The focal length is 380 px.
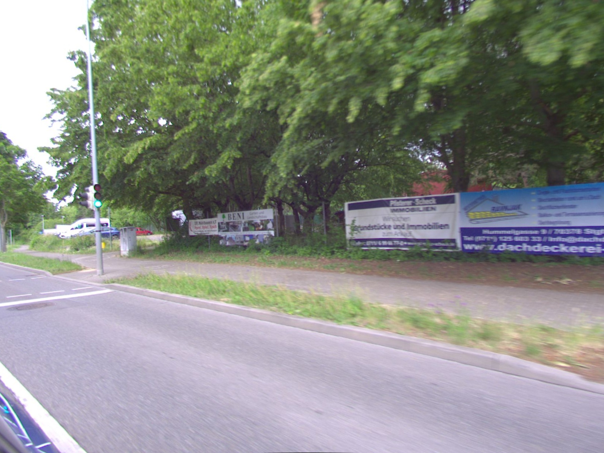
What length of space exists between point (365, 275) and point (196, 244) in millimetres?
12378

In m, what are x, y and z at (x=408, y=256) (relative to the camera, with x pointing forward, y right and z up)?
(11.29, 3.22, -0.86)

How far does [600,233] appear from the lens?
26.7 feet

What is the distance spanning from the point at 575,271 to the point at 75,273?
55.3 feet

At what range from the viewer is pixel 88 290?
10.9 m

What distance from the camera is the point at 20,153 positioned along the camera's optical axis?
105 ft

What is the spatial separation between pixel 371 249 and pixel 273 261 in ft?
13.0

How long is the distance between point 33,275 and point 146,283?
9.43m

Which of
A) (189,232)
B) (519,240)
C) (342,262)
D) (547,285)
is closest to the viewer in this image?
(547,285)

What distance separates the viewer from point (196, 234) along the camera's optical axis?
1968 cm

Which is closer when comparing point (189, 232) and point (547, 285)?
point (547, 285)

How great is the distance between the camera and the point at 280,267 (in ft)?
40.4

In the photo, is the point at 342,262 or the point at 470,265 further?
the point at 342,262

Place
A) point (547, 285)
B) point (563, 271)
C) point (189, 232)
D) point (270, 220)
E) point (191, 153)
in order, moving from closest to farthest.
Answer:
point (547, 285), point (563, 271), point (191, 153), point (270, 220), point (189, 232)

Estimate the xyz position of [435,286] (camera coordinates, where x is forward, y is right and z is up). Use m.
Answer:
(7.87, 2.80, -1.23)

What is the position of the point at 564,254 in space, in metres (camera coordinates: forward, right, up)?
(8.59, 6.10, -0.63)

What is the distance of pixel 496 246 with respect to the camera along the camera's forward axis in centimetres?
959

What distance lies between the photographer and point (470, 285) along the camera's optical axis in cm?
769

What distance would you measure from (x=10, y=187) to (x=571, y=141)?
4113 centimetres

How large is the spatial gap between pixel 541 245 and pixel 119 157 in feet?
45.1

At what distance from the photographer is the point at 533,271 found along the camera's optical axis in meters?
8.19

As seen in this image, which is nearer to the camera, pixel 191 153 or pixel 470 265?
pixel 470 265

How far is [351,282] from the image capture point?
9039 mm
